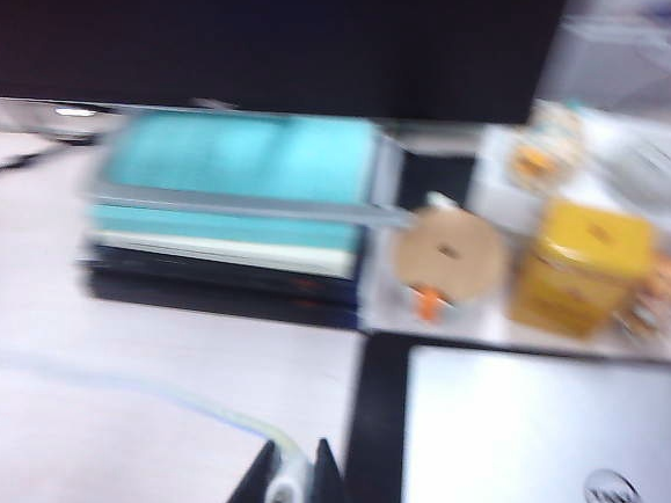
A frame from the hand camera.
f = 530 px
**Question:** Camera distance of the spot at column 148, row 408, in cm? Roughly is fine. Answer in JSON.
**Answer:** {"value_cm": 50}

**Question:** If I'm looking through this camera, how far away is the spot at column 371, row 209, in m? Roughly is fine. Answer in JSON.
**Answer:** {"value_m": 0.49}

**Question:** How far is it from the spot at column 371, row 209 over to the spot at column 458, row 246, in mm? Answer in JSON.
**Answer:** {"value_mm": 87}

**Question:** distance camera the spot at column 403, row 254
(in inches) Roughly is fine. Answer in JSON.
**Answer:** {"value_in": 19}

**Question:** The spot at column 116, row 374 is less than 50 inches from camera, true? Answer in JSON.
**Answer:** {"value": true}

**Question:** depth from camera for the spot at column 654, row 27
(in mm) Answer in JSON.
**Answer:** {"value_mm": 529}

